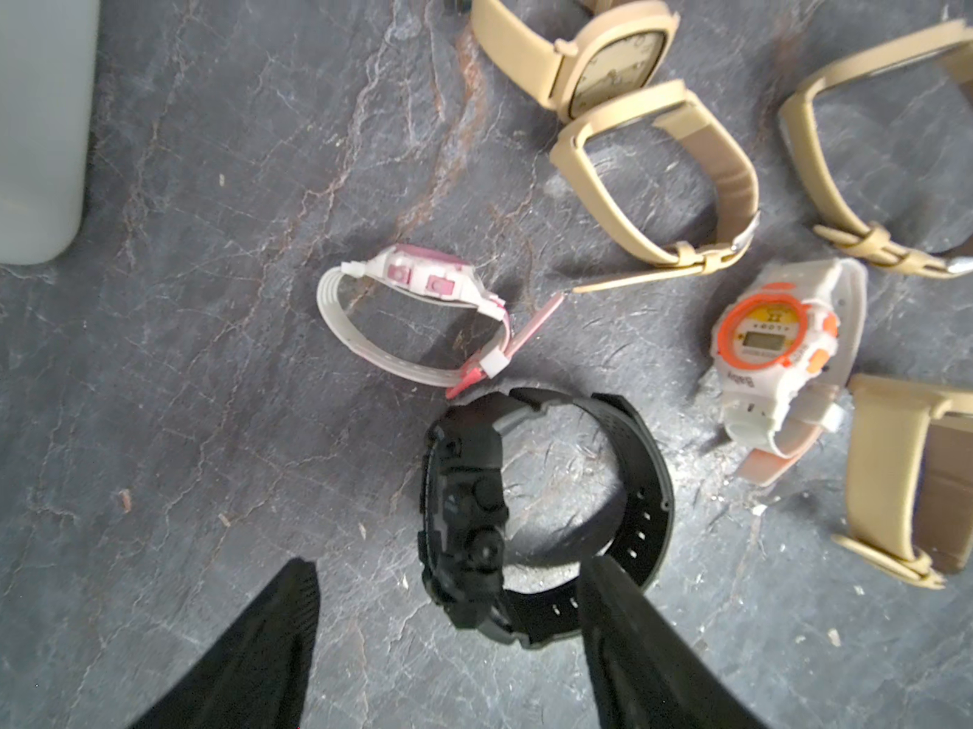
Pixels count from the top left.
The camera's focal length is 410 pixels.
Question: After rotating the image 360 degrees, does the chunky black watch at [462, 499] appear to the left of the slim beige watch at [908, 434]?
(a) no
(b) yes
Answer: b

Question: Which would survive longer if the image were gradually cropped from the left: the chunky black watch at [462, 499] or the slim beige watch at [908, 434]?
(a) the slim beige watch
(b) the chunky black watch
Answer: a

